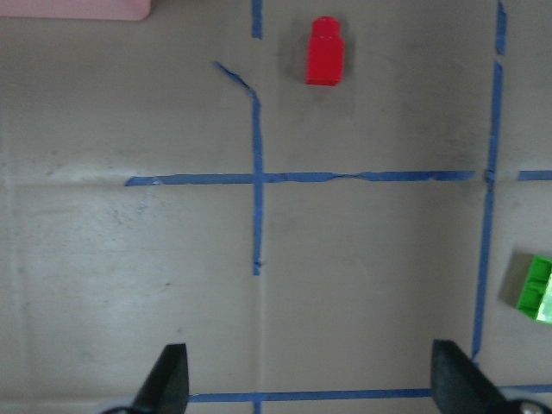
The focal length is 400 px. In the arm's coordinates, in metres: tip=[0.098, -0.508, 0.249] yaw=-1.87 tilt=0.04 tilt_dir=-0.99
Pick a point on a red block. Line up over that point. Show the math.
Red block: at (326, 45)
Spot straight below the gripper: (283, 242)
Error right in the picture: about 0.041 m
Error up in the picture: about 0.185 m
Picture right, in the arm's axes = (cos(yaw), sin(yaw)) = (cos(-1.87), sin(-1.87)) = (-0.295, -0.956)
Picture up, in the arm's axes = (-sin(yaw), cos(yaw)) = (0.956, -0.295)
Move = error right * picture right + error up * picture up = 0.041 * (-0.295, -0.956) + 0.185 * (0.956, -0.295) = (0.165, -0.094) m
New position = tip + move = (0.098, -0.508) + (0.165, -0.094) = (0.263, -0.602) m
Distance to move = sqrt(0.165^2 + (-0.094)^2) = 0.190 m
Lined up already (within 0.02 m)? 0.190 >= 0.02, so no
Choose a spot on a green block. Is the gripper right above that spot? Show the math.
Green block: at (536, 301)
Spot straight below the gripper: (283, 242)
Error right in the picture: about 0.264 m
Error up in the picture: about -0.069 m
Picture right, in the arm's axes = (cos(yaw), sin(yaw)) = (cos(-1.87), sin(-1.87)) = (-0.295, -0.956)
Picture up, in the arm's axes = (-sin(yaw), cos(yaw)) = (0.956, -0.295)
Move = error right * picture right + error up * picture up = 0.264 * (-0.295, -0.956) + (-0.069) * (0.956, -0.295) = (-0.144, -0.232) m
New position = tip + move = (0.098, -0.508) + (-0.144, -0.232) = (-0.046, -0.740) m
Distance to move = sqrt((-0.144)^2 + (-0.232)^2) = 0.273 m
Lined up (within 0.02 m)? 0.273 >= 0.02, so no
